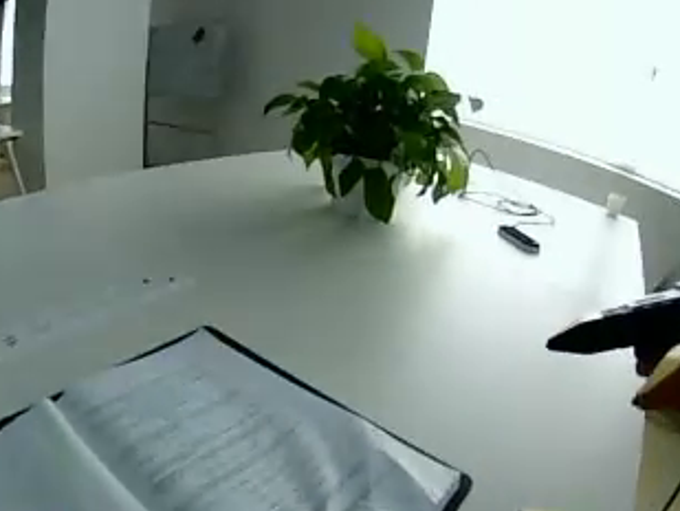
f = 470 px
front-most of the spot at pixel (502, 161), the spot at pixel (95, 351):
spot at pixel (95, 351)
the spot at pixel (122, 390) depth estimate (centimeters):
36.0
the spot at pixel (115, 31) distance from lens (centimeters):
241.5
the spot at pixel (137, 210) depth (centimeters):
82.6
the spot at pixel (144, 274)/the spot at pixel (531, 128) farther from lens:
spot at pixel (531, 128)
